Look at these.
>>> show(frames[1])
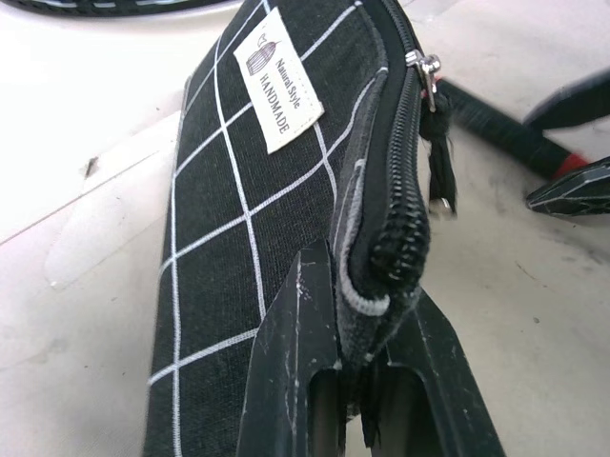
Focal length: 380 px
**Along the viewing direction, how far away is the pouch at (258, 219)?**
4.9 inches

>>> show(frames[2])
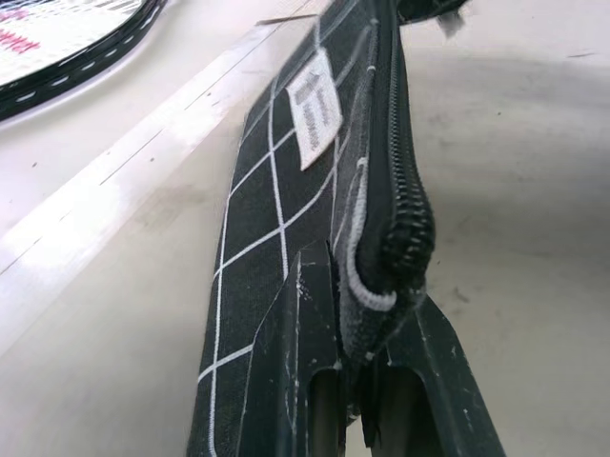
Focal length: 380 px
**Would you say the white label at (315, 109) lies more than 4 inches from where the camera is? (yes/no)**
yes

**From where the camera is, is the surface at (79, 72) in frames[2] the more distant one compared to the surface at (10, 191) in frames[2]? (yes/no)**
yes

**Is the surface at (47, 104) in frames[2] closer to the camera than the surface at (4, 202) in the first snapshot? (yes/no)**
no

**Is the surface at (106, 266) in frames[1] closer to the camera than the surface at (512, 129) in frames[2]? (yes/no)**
yes

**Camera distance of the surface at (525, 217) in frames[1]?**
7.2 inches

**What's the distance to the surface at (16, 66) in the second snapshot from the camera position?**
11.3 inches

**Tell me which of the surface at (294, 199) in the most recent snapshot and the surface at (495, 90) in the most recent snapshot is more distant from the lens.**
the surface at (495, 90) in the most recent snapshot

